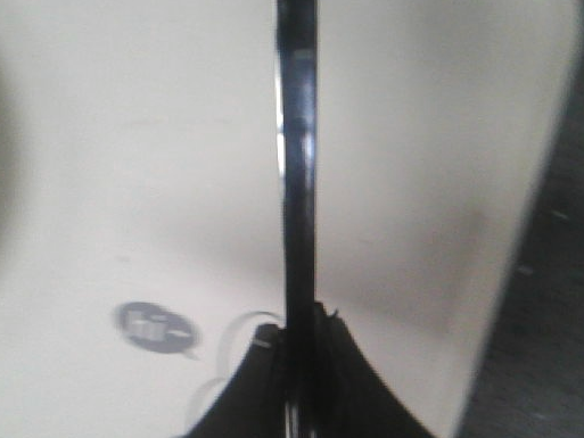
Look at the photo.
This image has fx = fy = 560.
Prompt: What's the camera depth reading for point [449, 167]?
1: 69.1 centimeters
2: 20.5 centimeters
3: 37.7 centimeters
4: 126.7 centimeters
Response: 2: 20.5 centimeters

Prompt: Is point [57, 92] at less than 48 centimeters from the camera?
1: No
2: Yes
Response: 2: Yes

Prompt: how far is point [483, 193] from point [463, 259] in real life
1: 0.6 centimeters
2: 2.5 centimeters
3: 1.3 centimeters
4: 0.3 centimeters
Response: 2: 2.5 centimeters

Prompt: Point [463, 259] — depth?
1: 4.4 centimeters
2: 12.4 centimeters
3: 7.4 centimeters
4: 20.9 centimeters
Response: 4: 20.9 centimeters

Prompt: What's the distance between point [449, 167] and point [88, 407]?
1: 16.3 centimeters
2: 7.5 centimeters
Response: 1: 16.3 centimeters

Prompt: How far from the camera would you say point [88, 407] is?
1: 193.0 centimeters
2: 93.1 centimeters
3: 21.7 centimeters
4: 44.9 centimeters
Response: 3: 21.7 centimeters

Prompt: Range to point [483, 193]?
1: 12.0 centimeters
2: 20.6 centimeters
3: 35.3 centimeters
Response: 2: 20.6 centimeters

